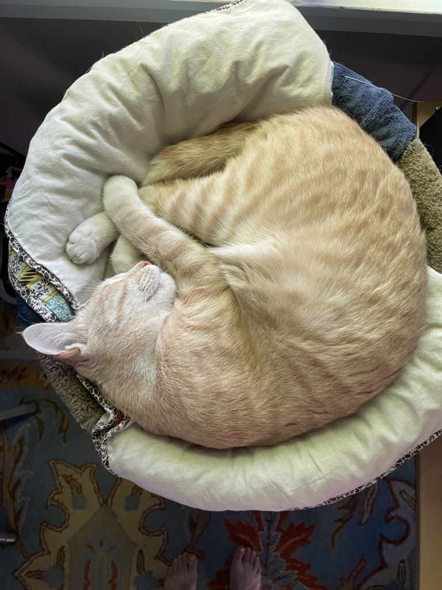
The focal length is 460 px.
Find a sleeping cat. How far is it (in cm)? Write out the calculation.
Position in the image: (250, 282)
Opposite edges: (85, 376), (410, 193)
Size in the image = sqrt((410 - 85)^2 + (376 - 193)^2) = 373 px
True size ≈ 37.0 cm
Depth = focal length * true size / size in the image = 460 * 37.0 / 373 = 45.6 cm
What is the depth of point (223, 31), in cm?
47.1
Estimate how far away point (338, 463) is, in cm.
45.1
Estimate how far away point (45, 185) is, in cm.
47.4
